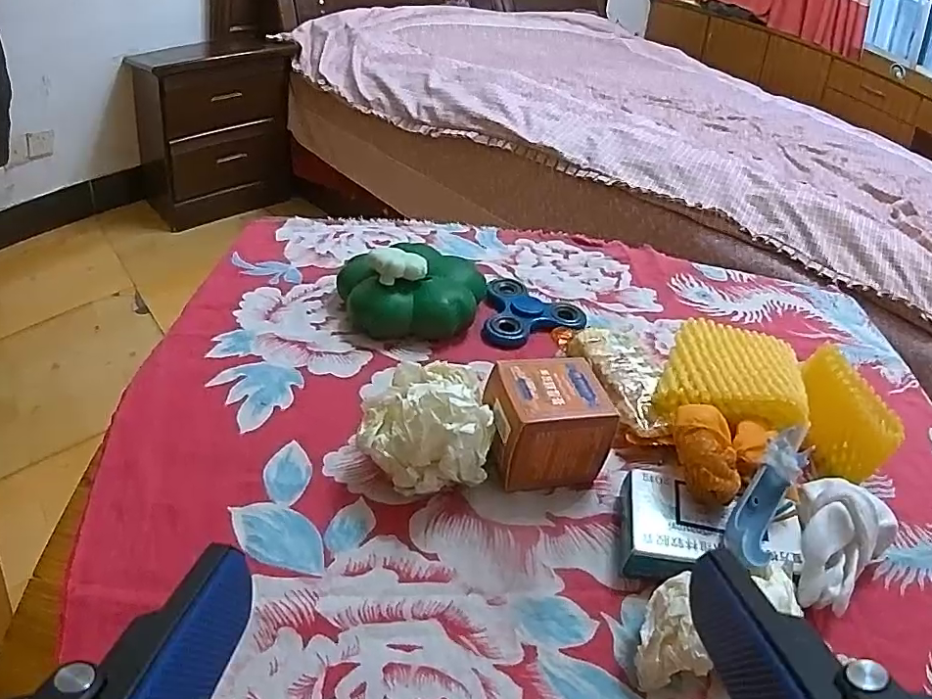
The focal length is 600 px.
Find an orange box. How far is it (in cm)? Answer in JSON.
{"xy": [551, 423], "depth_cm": 25.6}
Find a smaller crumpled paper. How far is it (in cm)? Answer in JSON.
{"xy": [669, 629], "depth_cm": 20.2}
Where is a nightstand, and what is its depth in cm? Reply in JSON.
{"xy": [210, 132], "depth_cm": 148.1}
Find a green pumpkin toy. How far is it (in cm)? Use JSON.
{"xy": [409, 294], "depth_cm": 35.7}
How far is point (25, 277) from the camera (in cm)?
134.9
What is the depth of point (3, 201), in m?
1.387
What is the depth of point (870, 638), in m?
0.225
